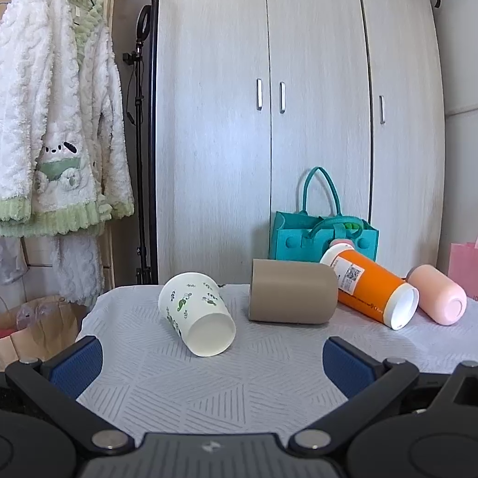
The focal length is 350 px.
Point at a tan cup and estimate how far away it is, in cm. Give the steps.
Location: (287, 291)
Opposite edges: (291, 323), (296, 261)
Apparent span = sqrt((296 - 291)^2 + (323 - 261)^2) = 62 px
Actual span ≈ 7.3 cm
Depth = focal length * actual span / apparent span = 350 * 7.3 / 62 = 41.2 cm
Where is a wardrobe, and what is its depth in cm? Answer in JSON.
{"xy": [280, 74], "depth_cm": 93.2}
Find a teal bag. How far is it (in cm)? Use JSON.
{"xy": [300, 237], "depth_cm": 85.3}
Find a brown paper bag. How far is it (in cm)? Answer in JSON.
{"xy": [54, 333], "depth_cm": 94.8}
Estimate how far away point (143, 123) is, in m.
1.19
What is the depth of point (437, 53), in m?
0.92
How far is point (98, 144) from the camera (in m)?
0.88
